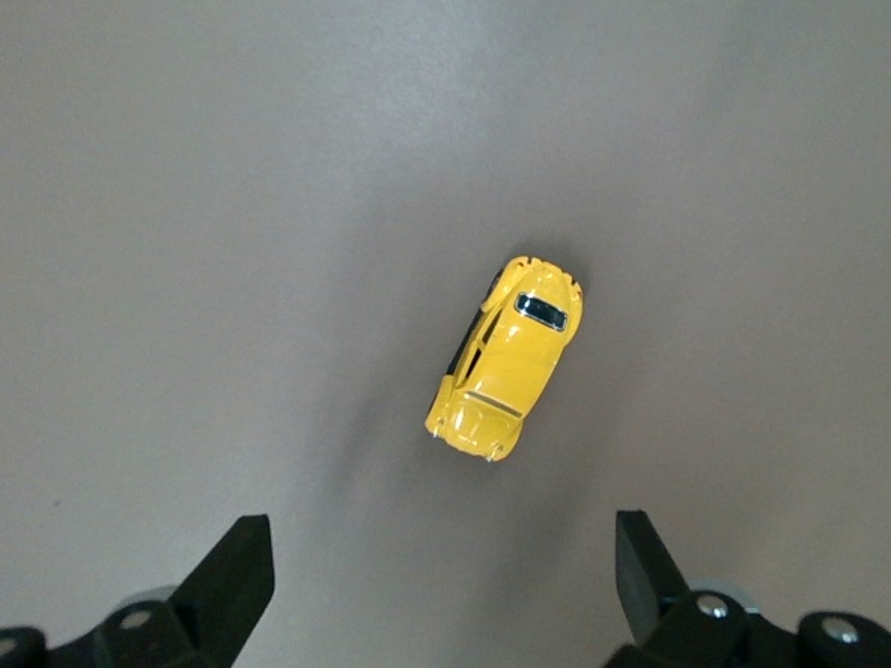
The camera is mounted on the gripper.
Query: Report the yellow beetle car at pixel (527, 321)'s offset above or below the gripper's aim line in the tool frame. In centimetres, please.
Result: up by 4.0
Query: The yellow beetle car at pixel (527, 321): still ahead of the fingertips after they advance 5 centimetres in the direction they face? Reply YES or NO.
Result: YES
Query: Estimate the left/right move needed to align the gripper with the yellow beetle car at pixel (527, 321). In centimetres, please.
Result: right by 3.2
